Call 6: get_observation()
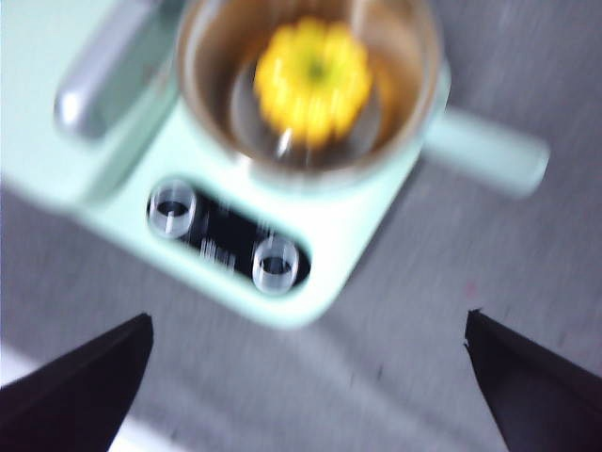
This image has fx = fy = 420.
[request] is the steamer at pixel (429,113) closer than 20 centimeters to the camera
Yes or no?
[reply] no
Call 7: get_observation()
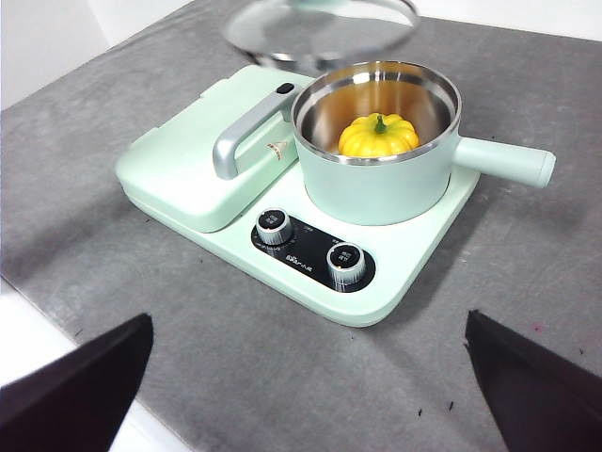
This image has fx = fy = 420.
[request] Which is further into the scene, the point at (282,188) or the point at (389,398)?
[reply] It's the point at (282,188).
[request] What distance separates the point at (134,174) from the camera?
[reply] Maybe 47.1 centimeters.
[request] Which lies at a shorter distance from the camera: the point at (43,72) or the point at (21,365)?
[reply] The point at (21,365), I think.
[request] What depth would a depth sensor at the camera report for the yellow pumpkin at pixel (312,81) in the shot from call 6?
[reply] About 28.1 centimeters from the camera.
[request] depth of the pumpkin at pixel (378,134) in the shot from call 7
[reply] It's 42.7 centimeters away.
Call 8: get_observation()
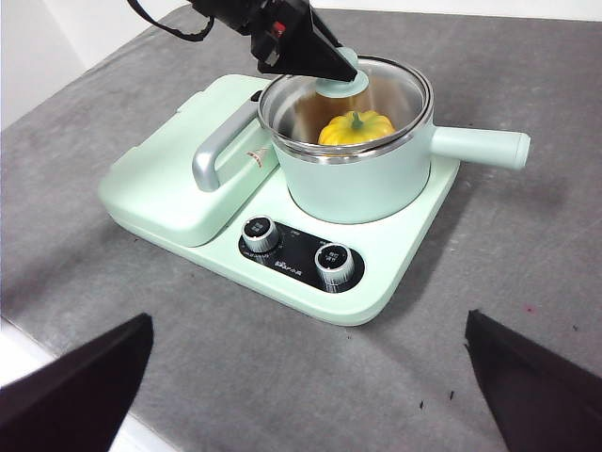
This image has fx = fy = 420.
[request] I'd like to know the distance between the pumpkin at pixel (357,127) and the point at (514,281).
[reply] About 21.3 centimeters apart.
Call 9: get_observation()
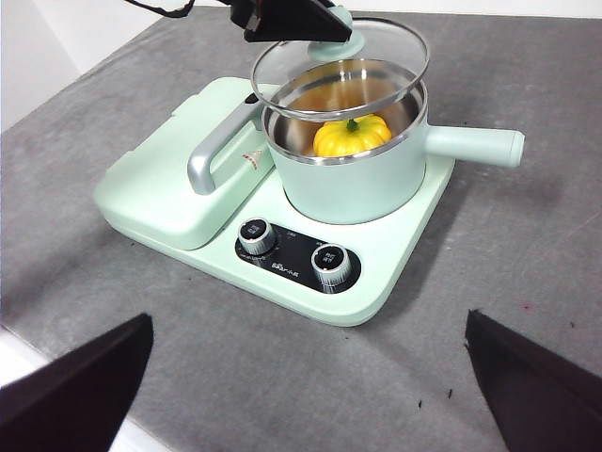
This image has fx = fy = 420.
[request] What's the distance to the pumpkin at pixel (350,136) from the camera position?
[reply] It's 42.9 centimeters away.
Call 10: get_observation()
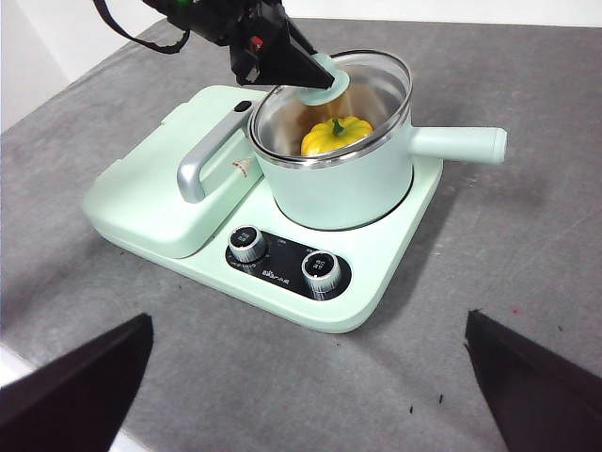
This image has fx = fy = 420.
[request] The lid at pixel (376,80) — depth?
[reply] Depth: 42.4 centimeters.
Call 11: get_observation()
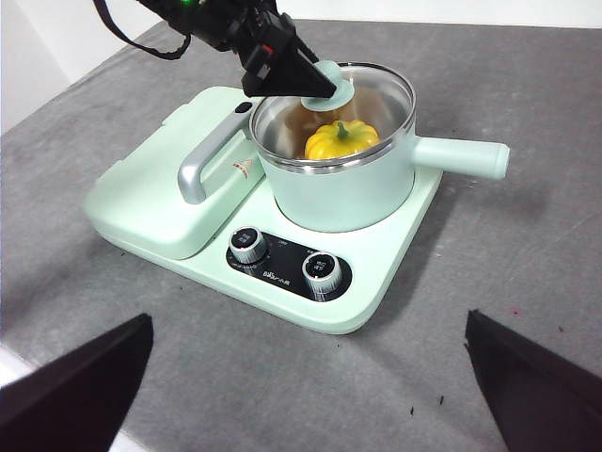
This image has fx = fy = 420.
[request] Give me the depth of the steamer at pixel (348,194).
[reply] Its depth is about 38.1 centimeters.
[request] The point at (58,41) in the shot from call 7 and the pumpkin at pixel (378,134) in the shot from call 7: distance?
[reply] Straight line: 136.0 centimeters.
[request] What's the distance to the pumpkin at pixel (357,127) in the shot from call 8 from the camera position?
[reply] Roughly 43.1 centimeters from the viewpoint.
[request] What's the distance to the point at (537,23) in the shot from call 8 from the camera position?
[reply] The camera is 68.6 centimeters from the point at (537,23) in the shot from call 8.
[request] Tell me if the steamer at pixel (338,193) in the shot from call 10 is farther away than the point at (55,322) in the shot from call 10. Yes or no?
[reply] no
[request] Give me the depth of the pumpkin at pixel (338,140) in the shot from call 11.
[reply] 43.4 centimeters, roughly.
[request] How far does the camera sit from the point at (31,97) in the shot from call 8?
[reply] 138.0 centimeters.
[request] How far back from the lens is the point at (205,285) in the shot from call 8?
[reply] Maybe 47.3 centimeters.
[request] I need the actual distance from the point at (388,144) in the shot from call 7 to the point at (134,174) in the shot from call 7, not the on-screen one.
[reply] Roughly 27.6 centimeters in a straight line.
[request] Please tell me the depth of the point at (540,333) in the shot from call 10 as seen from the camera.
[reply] I'd say 37.2 centimeters.
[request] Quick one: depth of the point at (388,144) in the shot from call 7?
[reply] Its depth is about 41.8 centimeters.
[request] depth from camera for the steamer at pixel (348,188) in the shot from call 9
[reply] 37.9 centimeters.
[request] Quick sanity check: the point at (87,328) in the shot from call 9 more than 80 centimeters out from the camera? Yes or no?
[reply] no
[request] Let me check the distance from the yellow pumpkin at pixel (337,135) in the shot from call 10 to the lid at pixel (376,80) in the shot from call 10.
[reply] 6.6 centimeters
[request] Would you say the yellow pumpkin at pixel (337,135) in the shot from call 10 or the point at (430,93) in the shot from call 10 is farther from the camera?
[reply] The point at (430,93) in the shot from call 10 sits farther back.
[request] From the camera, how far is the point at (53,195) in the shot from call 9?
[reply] 64.4 centimeters or so.
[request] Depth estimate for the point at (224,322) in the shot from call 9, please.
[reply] Roughly 43.8 centimeters from the viewpoint.
